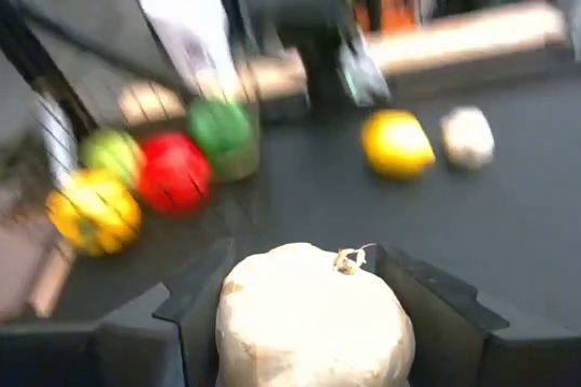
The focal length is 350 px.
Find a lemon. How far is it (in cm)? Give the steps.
Location: (397, 146)
Edge pixels: (367, 159), (423, 131)
Size in pixels = √((423 - 367)² + (159 - 131)²) = 63 px
Real size ≈ 6.5 cm
Distance from the camera = focal length × real size / size in pixels = 350 × 6.5 / 63 = 36.1 cm
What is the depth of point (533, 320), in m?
0.062
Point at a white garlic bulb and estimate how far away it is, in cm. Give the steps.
Location: (466, 132)
Edge pixels: (460, 108), (475, 168)
Size in pixels = √((475 - 460)² + (168 - 108)²) = 62 px
Real size ≈ 6.9 cm
Distance from the camera = focal length × real size / size in pixels = 350 × 6.9 / 62 = 39.0 cm
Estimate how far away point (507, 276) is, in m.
0.290
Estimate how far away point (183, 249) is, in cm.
38.0
